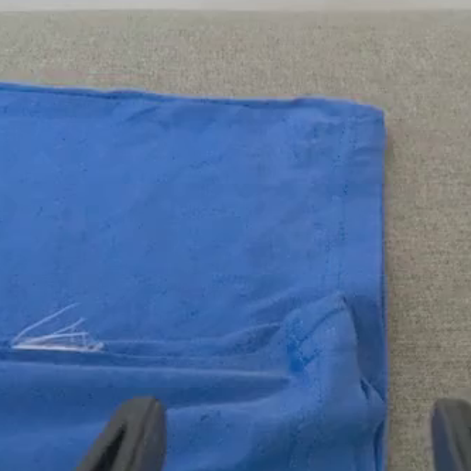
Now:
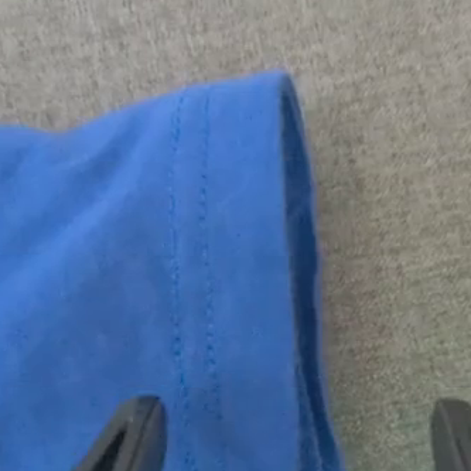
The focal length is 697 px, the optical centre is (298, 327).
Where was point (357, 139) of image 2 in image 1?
out of view
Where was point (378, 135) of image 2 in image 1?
out of view
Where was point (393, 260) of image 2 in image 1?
out of view
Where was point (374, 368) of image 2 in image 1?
out of view
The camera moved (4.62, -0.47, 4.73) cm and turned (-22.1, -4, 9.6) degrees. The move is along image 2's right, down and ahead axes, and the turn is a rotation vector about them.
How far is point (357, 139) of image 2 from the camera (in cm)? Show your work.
Same point in image 1: out of view, so can't triangulate
Depth ≈ 13.8 cm
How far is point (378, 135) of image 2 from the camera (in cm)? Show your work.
Same point in image 1: out of view, so can't triangulate
Depth ≈ 13.8 cm
